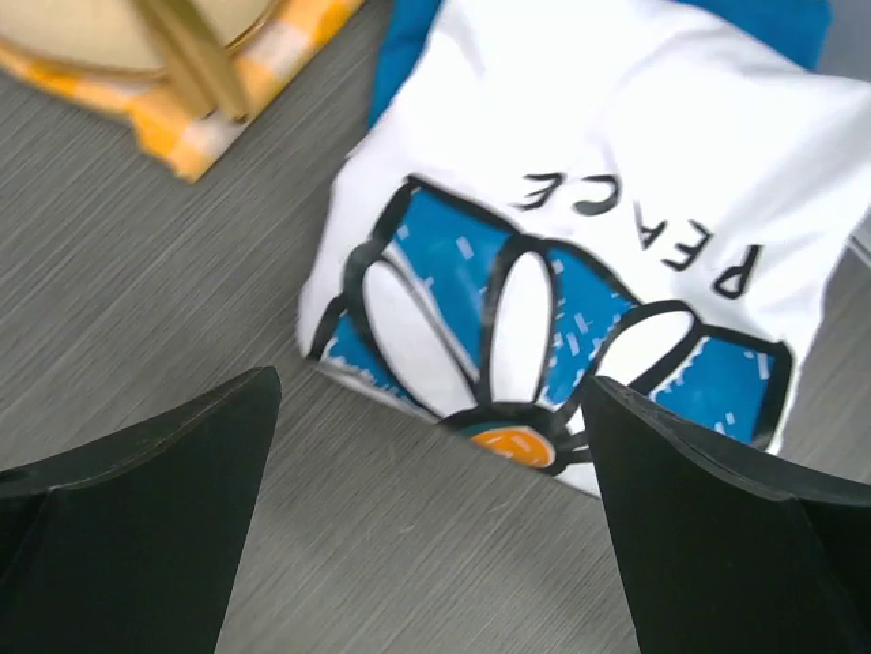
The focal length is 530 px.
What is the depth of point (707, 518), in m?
0.083
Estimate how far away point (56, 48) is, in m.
0.237
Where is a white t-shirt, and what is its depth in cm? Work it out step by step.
Position in the image: (613, 190)
Endpoints: (361, 144), (819, 317)
Size in the image = √((819 − 361)² + (317 − 144)²) = 490 px
Actual size ≈ 20.3 cm
Depth = focal length × actual size ÷ size in the image = 530 × 20.3 ÷ 490 = 22.0 cm
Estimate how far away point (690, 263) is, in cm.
24.8
